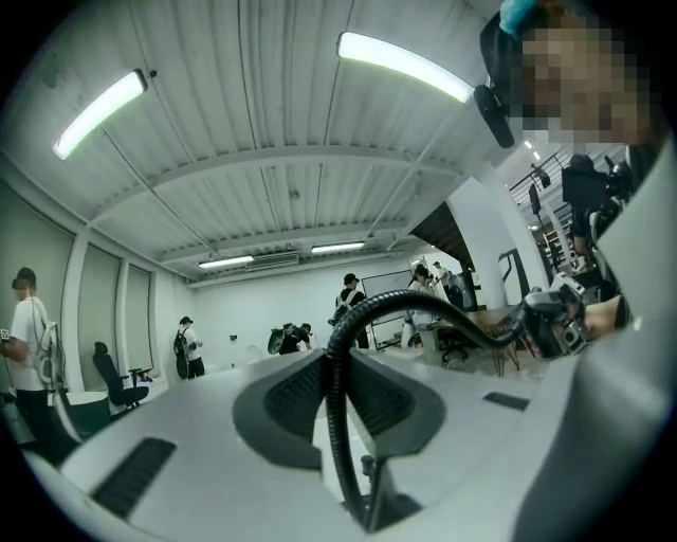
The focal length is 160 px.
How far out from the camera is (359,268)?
434.9cm

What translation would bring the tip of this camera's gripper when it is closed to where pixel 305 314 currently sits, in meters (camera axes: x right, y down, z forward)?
(-0.748, 0.982, 3.642)

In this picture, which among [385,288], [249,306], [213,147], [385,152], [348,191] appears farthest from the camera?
[249,306]

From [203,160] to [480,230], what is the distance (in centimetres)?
366.9

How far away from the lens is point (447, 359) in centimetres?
195.6

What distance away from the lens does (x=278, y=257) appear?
342.4 centimetres

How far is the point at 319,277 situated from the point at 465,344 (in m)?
3.40

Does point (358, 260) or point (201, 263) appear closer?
point (201, 263)

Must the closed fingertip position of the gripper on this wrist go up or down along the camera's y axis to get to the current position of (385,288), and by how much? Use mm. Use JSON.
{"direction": "down", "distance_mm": 244}

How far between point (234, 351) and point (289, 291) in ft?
6.57

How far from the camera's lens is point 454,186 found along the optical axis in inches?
79.73

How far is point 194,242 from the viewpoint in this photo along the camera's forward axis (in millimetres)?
2274

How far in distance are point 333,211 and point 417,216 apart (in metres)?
1.67

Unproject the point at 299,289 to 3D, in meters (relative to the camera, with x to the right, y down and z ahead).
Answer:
(-0.893, 0.432, 3.904)

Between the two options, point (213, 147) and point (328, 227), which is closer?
point (213, 147)

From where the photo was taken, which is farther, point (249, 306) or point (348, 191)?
point (249, 306)

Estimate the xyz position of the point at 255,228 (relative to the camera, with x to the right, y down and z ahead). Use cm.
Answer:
(-136.3, -75.0, 249.7)

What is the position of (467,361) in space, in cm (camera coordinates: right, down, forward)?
(182.8, 124.6, 168.0)

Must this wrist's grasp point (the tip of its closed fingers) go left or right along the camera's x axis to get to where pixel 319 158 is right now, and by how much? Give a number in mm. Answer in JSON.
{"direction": "left", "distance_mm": 160}

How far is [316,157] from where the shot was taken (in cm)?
133.0

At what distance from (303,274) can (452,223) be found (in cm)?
370.8

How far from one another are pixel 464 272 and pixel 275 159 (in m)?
4.01

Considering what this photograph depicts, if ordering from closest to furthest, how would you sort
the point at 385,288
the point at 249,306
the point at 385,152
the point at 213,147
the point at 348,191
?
the point at 213,147 < the point at 385,152 < the point at 348,191 < the point at 385,288 < the point at 249,306

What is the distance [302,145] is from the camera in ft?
4.35

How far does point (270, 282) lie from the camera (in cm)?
382.2

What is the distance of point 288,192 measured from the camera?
1938 mm

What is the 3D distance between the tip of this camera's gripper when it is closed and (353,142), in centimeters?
193.8
